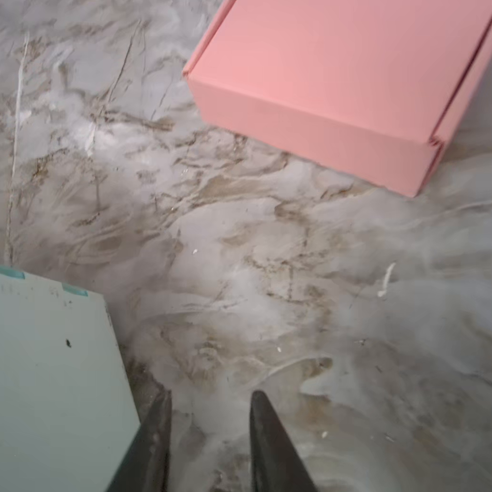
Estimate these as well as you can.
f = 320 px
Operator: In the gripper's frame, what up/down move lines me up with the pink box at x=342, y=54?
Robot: 3.4 inches up
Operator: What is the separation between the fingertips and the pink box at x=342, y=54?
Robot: 6.7 inches
